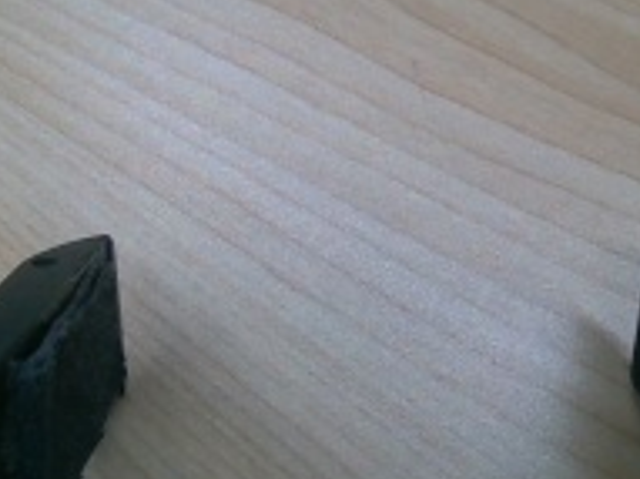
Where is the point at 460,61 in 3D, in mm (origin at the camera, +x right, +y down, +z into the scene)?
(26, -33, 137)

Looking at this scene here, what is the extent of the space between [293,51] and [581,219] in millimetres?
61

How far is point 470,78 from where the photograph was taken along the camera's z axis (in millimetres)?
135

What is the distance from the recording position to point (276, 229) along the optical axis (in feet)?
0.405

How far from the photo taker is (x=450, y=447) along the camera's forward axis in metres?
0.107

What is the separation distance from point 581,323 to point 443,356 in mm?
22

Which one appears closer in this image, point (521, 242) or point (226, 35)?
point (521, 242)

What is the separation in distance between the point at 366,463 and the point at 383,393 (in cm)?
1.1

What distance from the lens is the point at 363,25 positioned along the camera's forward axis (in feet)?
0.451

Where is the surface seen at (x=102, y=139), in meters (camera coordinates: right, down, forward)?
(-0.039, -0.018, 0.131)

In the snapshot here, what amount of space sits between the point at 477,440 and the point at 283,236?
0.147ft

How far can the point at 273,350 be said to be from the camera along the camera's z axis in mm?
114

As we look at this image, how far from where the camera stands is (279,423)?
4.26 inches

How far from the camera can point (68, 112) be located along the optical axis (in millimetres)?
134

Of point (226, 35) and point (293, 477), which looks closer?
point (293, 477)

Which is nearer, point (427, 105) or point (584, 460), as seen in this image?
point (584, 460)

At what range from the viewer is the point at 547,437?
10.8 cm

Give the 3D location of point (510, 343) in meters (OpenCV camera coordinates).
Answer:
(0.030, 0.016, 0.114)

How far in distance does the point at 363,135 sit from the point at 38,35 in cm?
6.7

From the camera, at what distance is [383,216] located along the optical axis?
124mm
